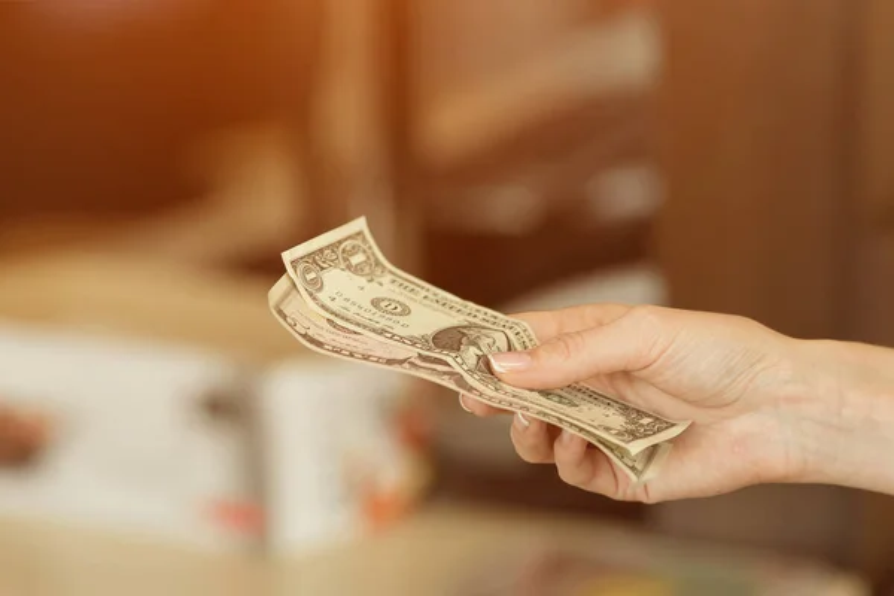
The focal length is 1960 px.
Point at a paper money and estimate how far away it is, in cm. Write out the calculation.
Position in the image: (447, 340)
Edge pixels: (283, 257), (665, 453)
Span in pixels = sqrt((665 - 283)^2 + (453 - 257)^2) = 429 px
Physical span ≈ 14.6 cm
Distance = focal length * physical span / span in pixels = 1960 * 14.6 / 429 = 66.7 cm
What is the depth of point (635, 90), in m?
0.928
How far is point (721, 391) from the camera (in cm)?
69.2
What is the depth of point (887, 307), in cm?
86.7
